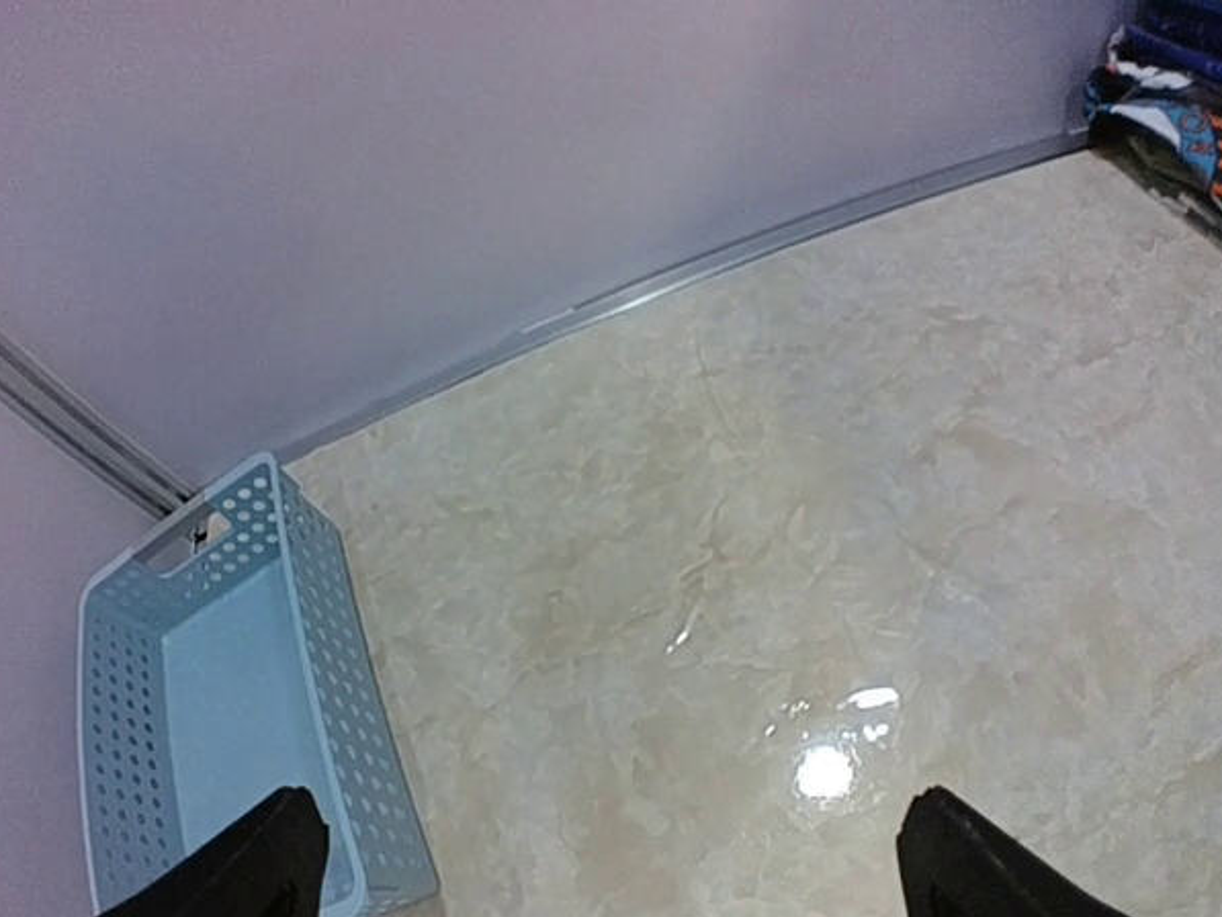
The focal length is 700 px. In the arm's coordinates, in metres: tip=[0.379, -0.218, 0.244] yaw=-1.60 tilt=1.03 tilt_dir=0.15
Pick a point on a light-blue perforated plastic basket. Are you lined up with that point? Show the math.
Light-blue perforated plastic basket: at (226, 670)
Going straight down, the gripper lands at: (756, 864)
Gap right in the image ≈ -0.361 m
Gap up in the image ≈ 0.116 m
Image right, in the arm's axes = (cos(yaw), sin(yaw)) = (cos(-1.60), sin(-1.60)) = (-0.029, -1.000)
Image up, in the arm's axes = (-sin(yaw), cos(yaw)) = (1.000, -0.029)
Move = gap right · image right + gap up · image up = -0.361 · (-0.029, -1.000) + 0.116 · (1.000, -0.029) = (0.126, 0.358) m
Target = tip + move = (0.379, -0.218) + (0.126, 0.358) = (0.505, 0.140) m
Length of the move = √(0.126² + 0.358²) = 0.380 m
Lined up (within 0.02 m)? 0.380 ≥ 0.02, so no
